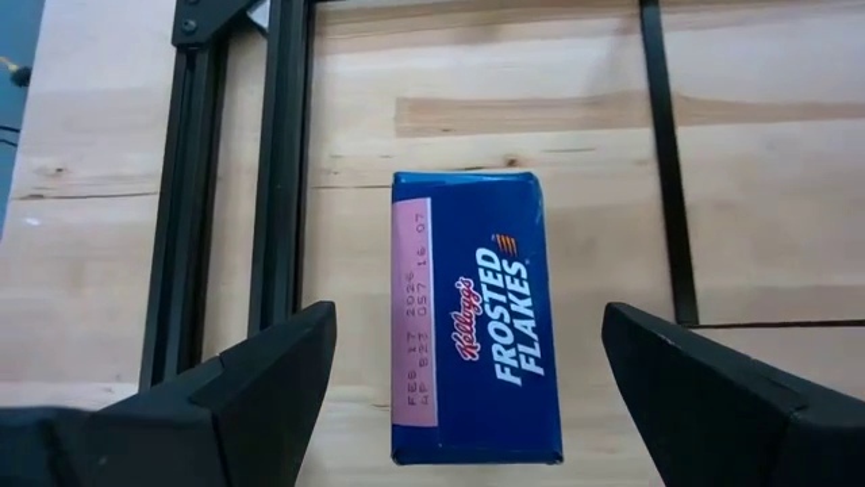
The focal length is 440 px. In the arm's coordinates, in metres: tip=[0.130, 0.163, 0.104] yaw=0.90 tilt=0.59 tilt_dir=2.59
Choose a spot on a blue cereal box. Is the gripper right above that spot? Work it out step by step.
Blue cereal box: at (473, 356)
Spot straight below the gripper: (475, 323)
Gap right in the picture: about -0.001 m
Gap up in the picture: about -0.008 m
Picture right, in the arm's axes = (cos(yaw), sin(yaw)) = (cos(0.90), sin(0.90)) = (0.622, 0.783)
Picture up, in the arm's axes = (-sin(yaw), cos(yaw)) = (-0.783, 0.622)
Move = gap right * picture right + gap up * picture up = -0.001 * (0.622, 0.783) + (-0.008) * (-0.783, 0.622) = (0.006, -0.006) m
Target = tip + move = (0.130, 0.163) + (0.006, -0.006) = (0.136, 0.157) m
Distance to move = sqrt(0.006^2 + (-0.006)^2) = 0.008 m
Lined up (within 0.02 m)? 0.008 < 0.02, so yes
